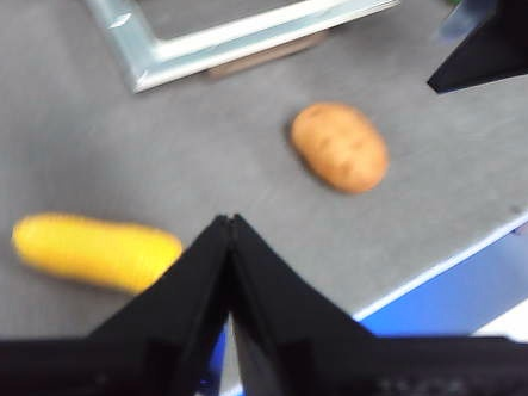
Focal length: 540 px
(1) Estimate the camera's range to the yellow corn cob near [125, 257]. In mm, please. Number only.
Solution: 393
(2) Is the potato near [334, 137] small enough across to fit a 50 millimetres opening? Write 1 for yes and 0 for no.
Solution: 0
